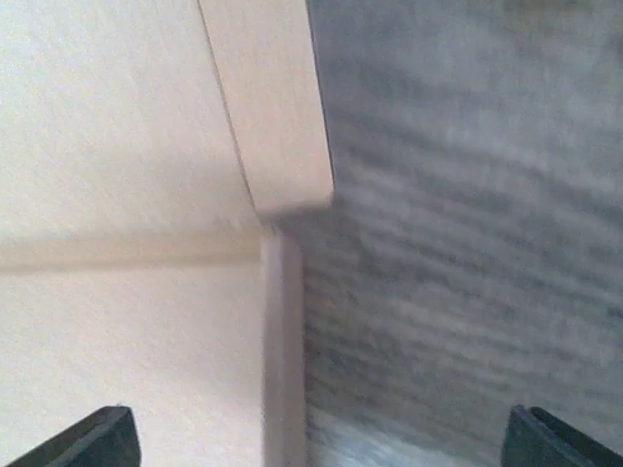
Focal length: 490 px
Question: Looking at this photo, what's the depth of the surface at (445,121)?
Answer: About 0.157 m from the camera.

Question: Check whether the distance from the camera to the surface at (137,440) is below 0.2 m.
Answer: Yes

Question: The surface at (490,65) is how far from the camera?
Answer: The depth is 0.157 m.

Question: So how far away from us is the surface at (392,316) in this picture?
Answer: Close to 0.149 m.

Question: Tell me the distance from the camera to the surface at (530,465).
Answer: About 0.088 m from the camera.

Question: What's the range from the camera to the surface at (548,210)?
Answer: Looks like 0.145 m.

Question: Distance of the surface at (594,281) from the lens?
Answer: The camera is 0.139 m from the surface at (594,281).

Question: How far do you reckon the surface at (445,121) is from the surface at (548,210)?
Answer: Straight line: 0.042 m.

